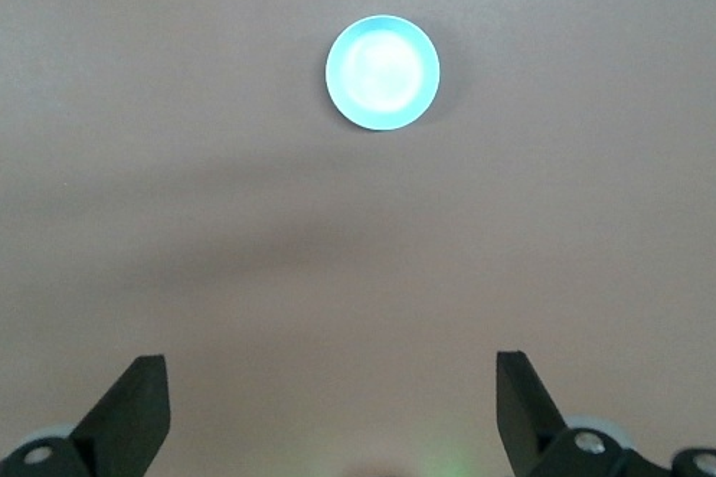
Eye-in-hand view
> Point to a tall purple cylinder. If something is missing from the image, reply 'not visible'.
not visible
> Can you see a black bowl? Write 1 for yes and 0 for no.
0
> How wide must the gripper open to fit around the blue bowl? Give it in mm. If something is missing from the image, reply 'not visible'.
around 125 millimetres
